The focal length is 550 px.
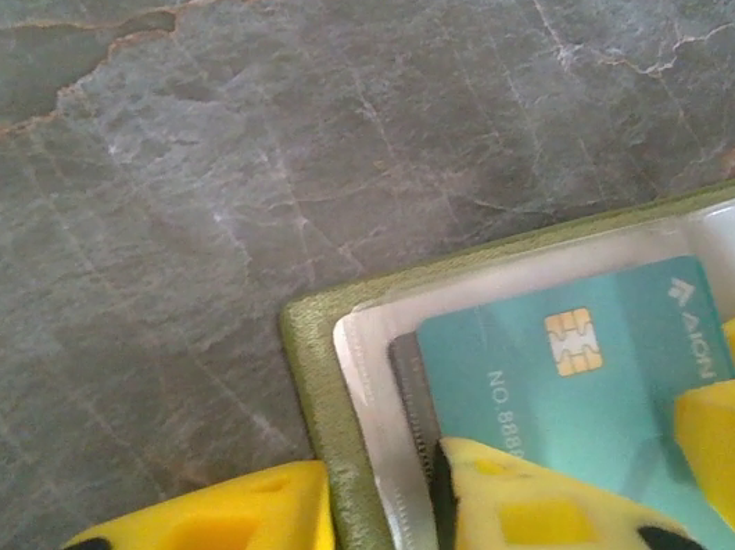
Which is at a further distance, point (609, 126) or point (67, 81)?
point (609, 126)

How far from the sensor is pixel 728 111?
0.443 feet

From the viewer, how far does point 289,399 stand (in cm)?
9.5

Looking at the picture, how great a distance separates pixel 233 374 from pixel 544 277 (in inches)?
2.36

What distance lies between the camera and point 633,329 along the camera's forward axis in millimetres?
98

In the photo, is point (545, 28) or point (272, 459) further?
point (545, 28)

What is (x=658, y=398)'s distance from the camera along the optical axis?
96 millimetres

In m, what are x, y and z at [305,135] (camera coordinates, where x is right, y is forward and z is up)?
(-0.012, 0.103, 0.026)

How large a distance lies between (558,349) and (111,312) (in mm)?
76

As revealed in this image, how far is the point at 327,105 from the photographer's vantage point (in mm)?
105

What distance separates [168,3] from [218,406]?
0.073m

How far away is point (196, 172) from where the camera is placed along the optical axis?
0.096 metres

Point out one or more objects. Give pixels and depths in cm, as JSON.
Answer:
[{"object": "olive-yellow card holder", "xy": [309, 351], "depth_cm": 9.6}]

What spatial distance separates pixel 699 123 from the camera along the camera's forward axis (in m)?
0.132

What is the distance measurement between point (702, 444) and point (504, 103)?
0.075 meters

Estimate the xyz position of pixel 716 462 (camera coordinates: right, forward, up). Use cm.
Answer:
(5.4, 8.4, -2.9)

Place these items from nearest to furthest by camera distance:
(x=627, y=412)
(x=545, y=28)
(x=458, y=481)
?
(x=458, y=481)
(x=627, y=412)
(x=545, y=28)

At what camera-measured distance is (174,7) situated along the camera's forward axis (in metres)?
0.099
